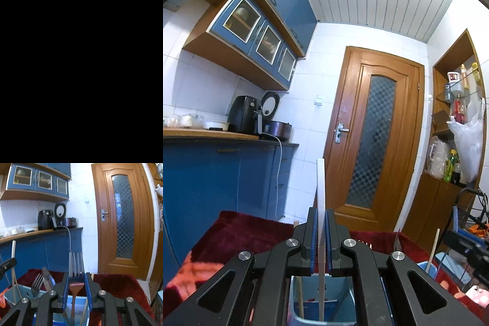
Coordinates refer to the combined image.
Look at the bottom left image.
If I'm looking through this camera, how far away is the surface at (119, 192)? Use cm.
roughly 110.0 cm
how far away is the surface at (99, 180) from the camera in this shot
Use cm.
roughly 117.1 cm
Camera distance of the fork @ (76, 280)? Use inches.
roughly 4.5 in
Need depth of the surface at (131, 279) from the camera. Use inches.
roughly 13.8 in
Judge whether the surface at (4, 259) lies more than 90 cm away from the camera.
nope
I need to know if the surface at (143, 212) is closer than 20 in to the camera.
nope
